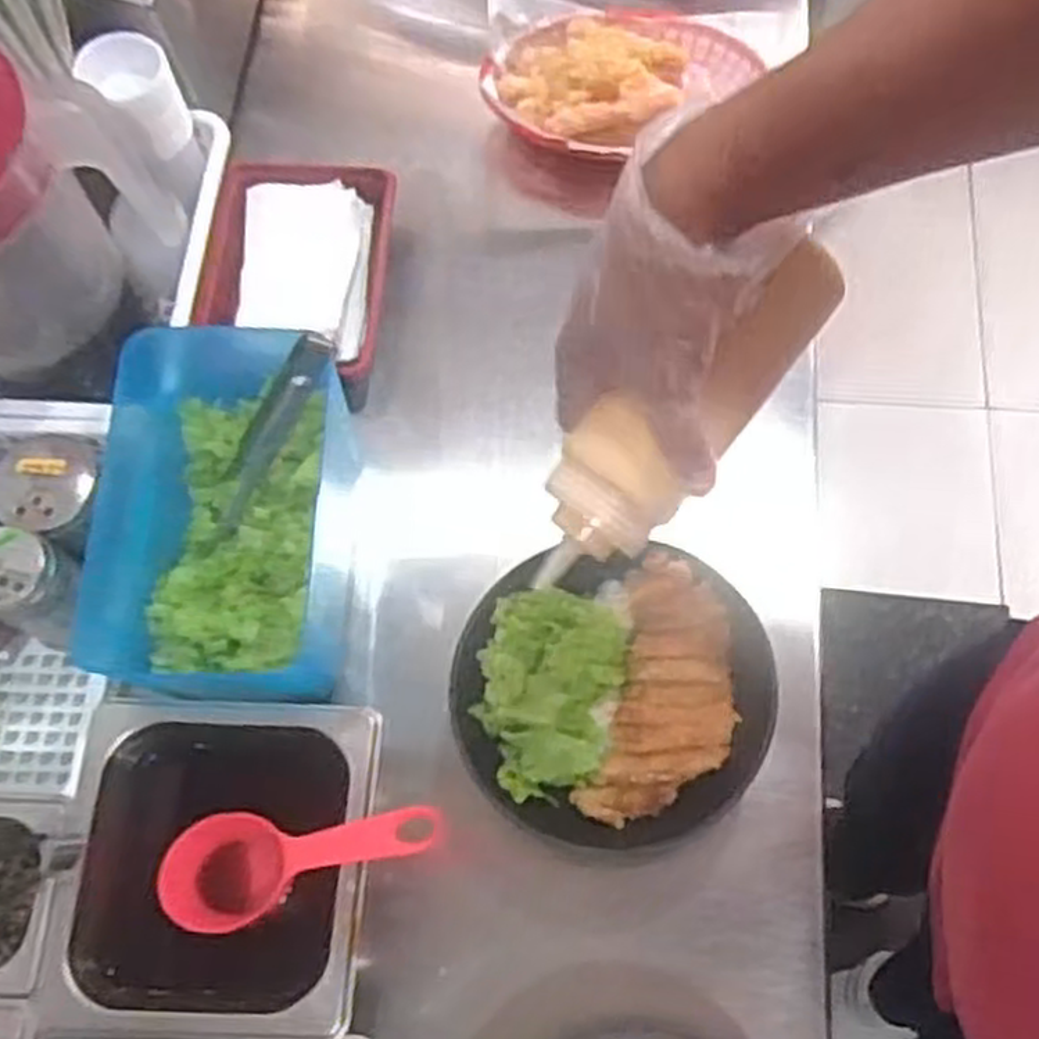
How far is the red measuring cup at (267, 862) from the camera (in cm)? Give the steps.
Edge pixels: (168, 921), (432, 808)
Real size ≈ 15.8 cm
Size in the image = sqrt((432 - 168)^2 + (921 - 808)^2) = 287 px
Focal length ≈ 1030 px
Depth = focal length * real size / size in the image = 1030 * 15.8 / 287 = 56.7 cm
